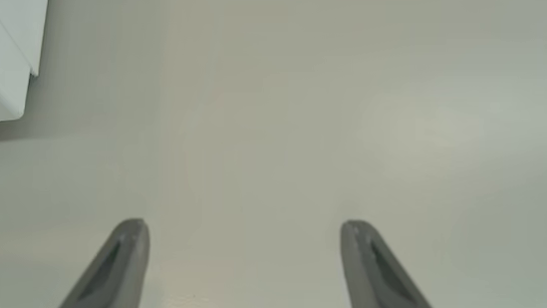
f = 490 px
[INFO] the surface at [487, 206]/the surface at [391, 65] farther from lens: the surface at [391, 65]
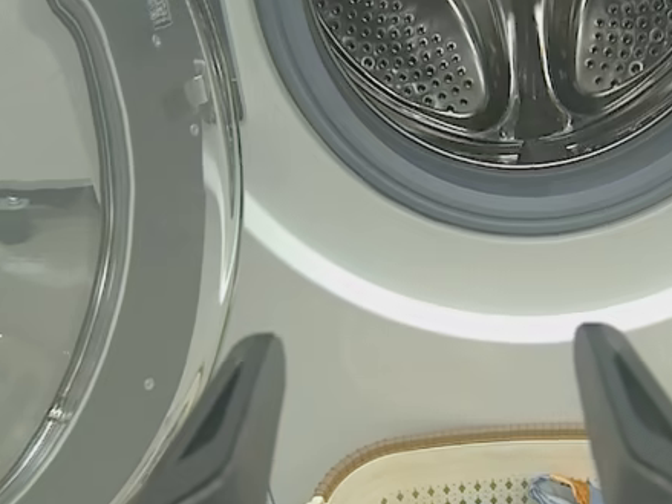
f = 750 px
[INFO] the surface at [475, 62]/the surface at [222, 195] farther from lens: the surface at [475, 62]
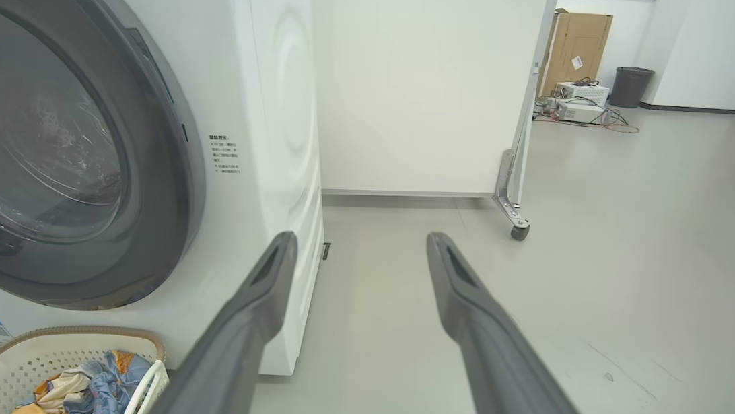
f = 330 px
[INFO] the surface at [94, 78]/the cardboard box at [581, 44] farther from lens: the cardboard box at [581, 44]
